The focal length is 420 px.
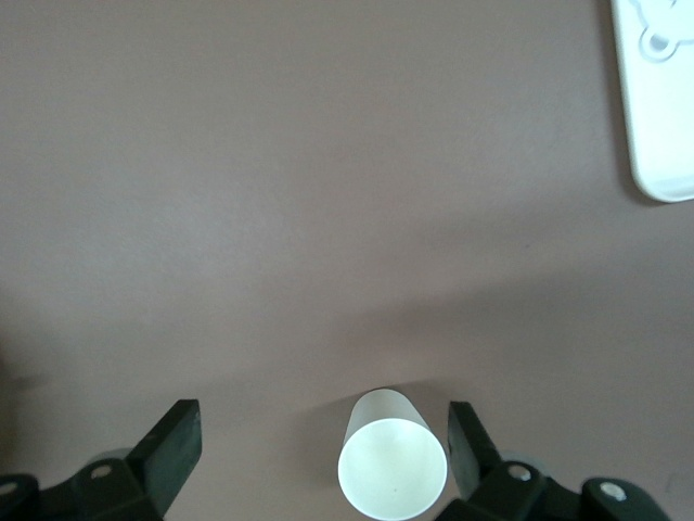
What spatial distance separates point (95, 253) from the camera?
1.196 feet

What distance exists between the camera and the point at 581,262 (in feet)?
1.20

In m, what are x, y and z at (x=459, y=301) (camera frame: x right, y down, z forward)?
(0.095, 0.031, 0.368)

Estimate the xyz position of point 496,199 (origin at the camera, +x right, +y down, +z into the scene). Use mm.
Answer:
(125, -57, 360)

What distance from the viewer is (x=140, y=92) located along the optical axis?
0.35 m

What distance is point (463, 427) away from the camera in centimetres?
13.0

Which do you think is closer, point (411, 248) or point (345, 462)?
point (345, 462)

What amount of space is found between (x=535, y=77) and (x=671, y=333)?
0.26m

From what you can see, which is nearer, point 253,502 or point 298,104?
point 298,104

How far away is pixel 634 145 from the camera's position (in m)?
0.35

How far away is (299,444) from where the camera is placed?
381 mm

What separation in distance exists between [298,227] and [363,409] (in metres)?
0.16

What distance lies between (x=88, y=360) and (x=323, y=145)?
283mm

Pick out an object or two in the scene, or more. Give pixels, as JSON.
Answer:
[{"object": "white cup", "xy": [393, 467]}]

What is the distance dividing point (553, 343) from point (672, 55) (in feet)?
0.85

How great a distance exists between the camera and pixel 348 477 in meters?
0.31

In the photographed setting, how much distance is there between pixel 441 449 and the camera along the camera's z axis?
0.29 meters

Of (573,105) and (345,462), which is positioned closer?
(345,462)
